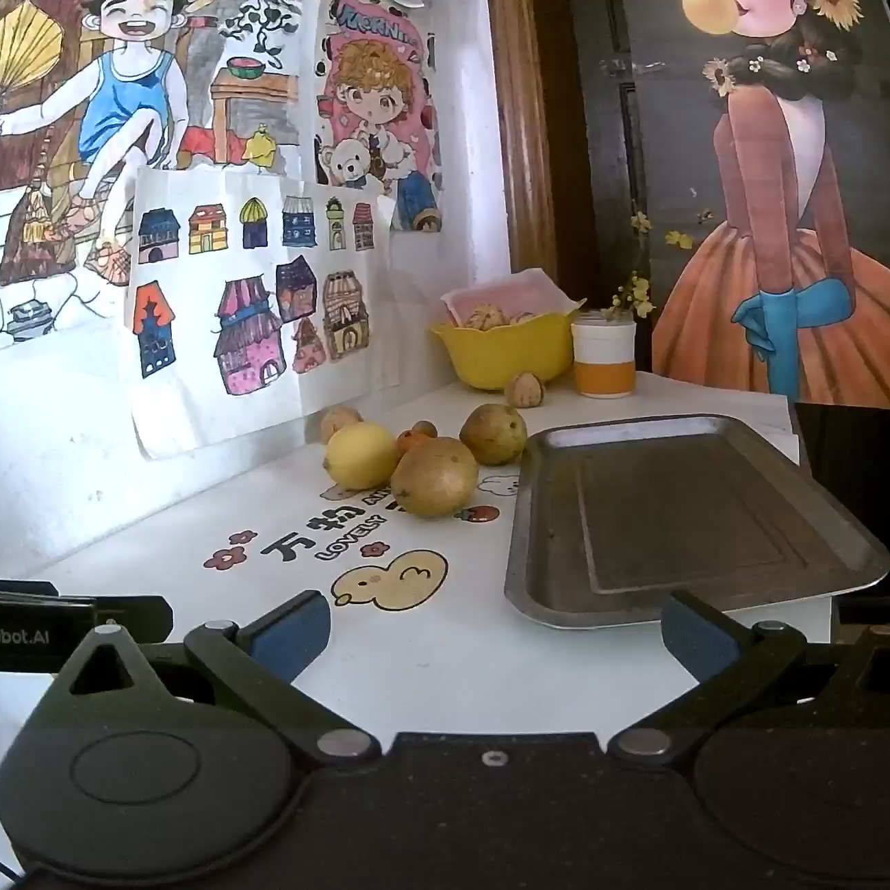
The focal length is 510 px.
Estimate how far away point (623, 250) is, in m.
0.883
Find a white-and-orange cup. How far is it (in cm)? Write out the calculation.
Location: (605, 369)
Edges: (574, 355), (634, 355)
Size in the image = 634 - 574 = 60 px
Actual size ~ 7.6 cm
Depth = focal length * actual size / size in the image = 510 * 7.6 / 60 = 64.6 cm
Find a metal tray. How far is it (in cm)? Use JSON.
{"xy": [628, 511], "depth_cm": 33.5}
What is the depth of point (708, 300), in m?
0.866
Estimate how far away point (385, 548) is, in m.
0.317
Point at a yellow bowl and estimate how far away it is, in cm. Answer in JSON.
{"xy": [487, 359], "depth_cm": 63.6}
